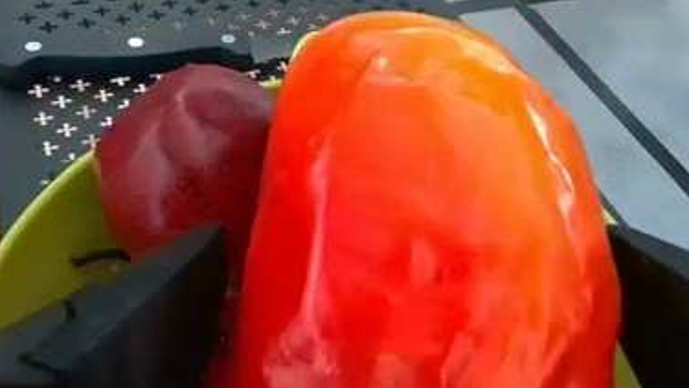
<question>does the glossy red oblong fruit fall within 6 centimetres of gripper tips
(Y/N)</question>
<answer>Y</answer>
